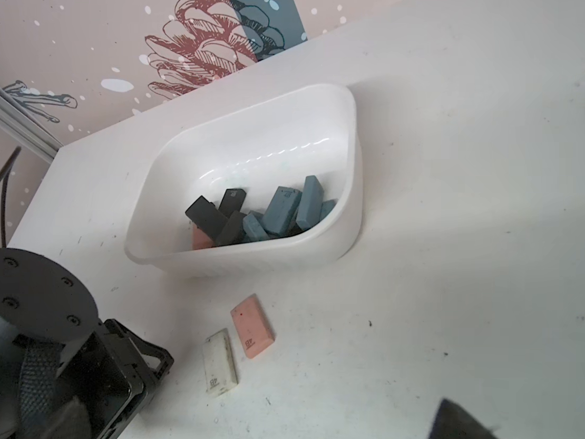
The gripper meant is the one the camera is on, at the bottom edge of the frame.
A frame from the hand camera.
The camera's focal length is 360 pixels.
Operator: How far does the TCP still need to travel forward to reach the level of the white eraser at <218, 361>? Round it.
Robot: 16 centimetres.
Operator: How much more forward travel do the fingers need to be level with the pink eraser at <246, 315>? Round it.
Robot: 18 centimetres.
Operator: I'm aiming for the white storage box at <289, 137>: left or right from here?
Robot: Right.
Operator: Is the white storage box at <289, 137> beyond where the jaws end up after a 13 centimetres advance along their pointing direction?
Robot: Yes.
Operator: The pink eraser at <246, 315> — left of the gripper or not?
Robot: Yes.
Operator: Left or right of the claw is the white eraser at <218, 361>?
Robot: Left.
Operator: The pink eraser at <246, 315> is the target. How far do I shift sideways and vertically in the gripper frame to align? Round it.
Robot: Left by 1 centimetre, down by 12 centimetres.
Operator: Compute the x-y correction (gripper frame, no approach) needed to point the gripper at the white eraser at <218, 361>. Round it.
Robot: Left by 3 centimetres, down by 15 centimetres.
